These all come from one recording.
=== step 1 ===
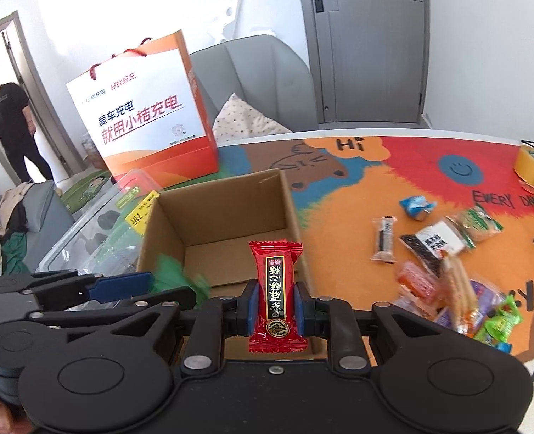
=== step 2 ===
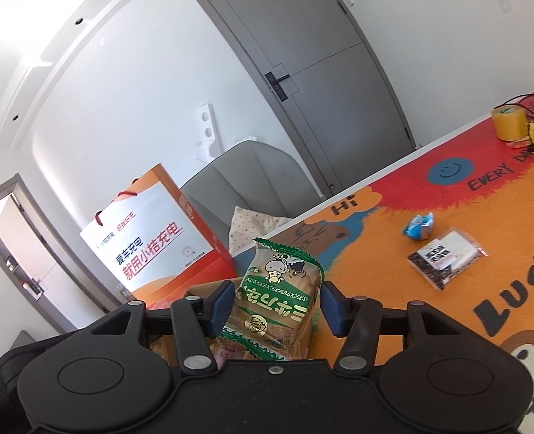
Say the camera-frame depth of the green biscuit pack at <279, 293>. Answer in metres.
0.124 meters

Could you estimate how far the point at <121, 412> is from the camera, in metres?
0.035 meters

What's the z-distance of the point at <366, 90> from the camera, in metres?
1.670 meters

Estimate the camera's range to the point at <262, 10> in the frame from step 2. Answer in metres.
1.434 meters

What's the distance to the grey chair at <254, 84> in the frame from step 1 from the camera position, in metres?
0.842 meters

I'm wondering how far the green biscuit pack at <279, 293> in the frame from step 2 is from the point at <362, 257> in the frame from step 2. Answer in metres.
0.271 meters

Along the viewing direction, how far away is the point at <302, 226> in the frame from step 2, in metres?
0.530 meters

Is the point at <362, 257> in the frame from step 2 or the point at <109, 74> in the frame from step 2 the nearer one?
The point at <362, 257> in the frame from step 2

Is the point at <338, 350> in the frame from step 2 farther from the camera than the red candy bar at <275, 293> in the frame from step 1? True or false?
True

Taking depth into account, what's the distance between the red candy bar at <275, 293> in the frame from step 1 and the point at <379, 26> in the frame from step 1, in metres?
1.904 meters

